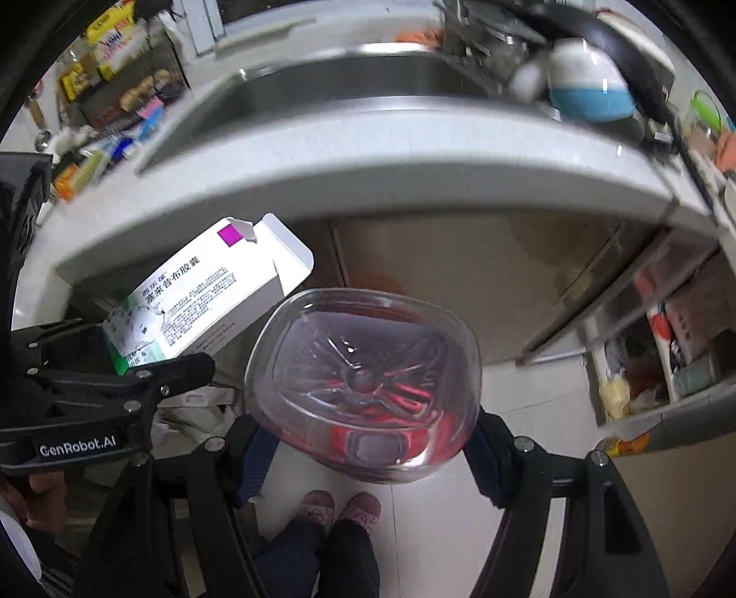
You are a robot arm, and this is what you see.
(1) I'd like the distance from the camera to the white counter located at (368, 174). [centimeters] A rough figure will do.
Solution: 15
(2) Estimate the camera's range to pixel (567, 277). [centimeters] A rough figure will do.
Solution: 31
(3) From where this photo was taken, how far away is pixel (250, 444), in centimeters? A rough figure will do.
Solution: 8
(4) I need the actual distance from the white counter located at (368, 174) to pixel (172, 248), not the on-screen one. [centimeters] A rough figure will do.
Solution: 18
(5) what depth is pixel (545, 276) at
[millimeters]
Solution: 302
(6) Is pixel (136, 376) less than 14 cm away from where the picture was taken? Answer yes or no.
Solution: Yes
